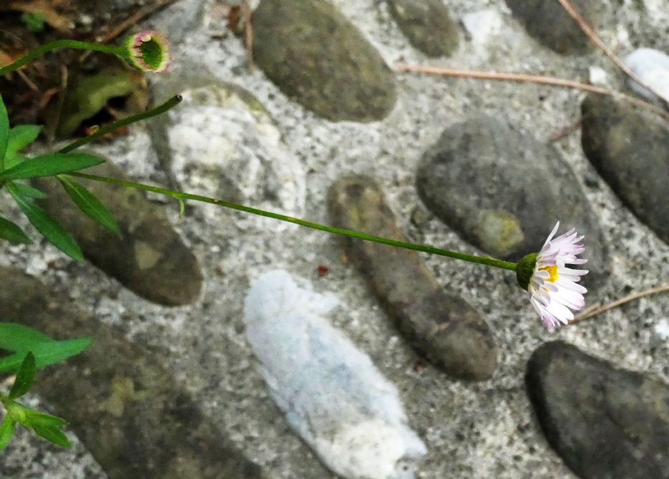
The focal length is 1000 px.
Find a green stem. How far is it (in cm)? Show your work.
Location: (306, 223)
Opposite edges: (76, 172), (513, 266)
Apparent size = sqrt((513 - 76)**2 + (266 - 172)**2) = 447 px
True size ~ 6.9 cm
Distance = focal length * true size / apparent size = 1000 * 6.9 / 447 = 15.4 cm
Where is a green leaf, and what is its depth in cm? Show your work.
Location: (47, 225)
Opposite edges: (6, 185), (83, 260)
Apparent size = sqrt((83 - 6)**2 + (260 - 185)**2) = 107 px
True size ~ 1.9 cm
Distance = focal length * true size / apparent size = 1000 * 1.9 / 107 = 17.8 cm
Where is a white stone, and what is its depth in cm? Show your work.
Location: (233, 151)
Opposite edges: (178, 108), (303, 208)
Apparent size = sqrt((303 - 178)**2 + (208 - 108)**2) = 160 px
True size ~ 3.2 cm
Distance = focal length * true size / apparent size = 1000 * 3.2 / 160 = 20.0 cm
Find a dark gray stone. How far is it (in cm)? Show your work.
Location: (411, 287)
Opposite edges: (335, 182), (481, 379)
Apparent size = sqrt((481 - 335)**2 + (379 - 182)**2) = 245 px
True size ~ 4.9 cm
Distance = focal length * true size / apparent size = 1000 * 4.9 / 245 = 20.0 cm
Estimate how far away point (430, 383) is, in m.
0.201
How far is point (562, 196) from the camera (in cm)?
21.4
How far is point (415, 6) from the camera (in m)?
0.218
